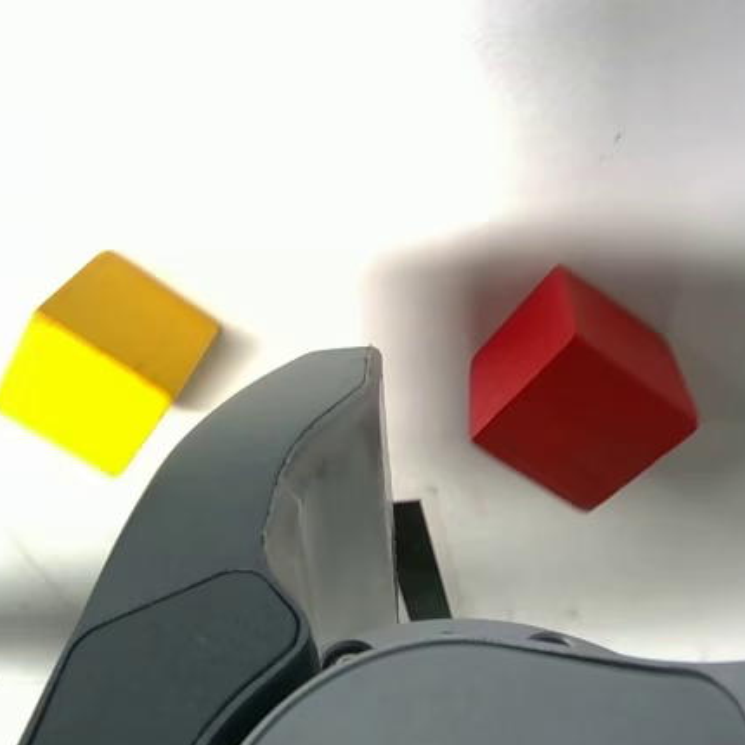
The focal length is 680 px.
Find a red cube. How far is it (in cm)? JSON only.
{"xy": [581, 383], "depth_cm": 15.7}
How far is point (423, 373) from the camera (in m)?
0.209
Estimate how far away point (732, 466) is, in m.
0.214
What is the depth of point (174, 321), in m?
0.195
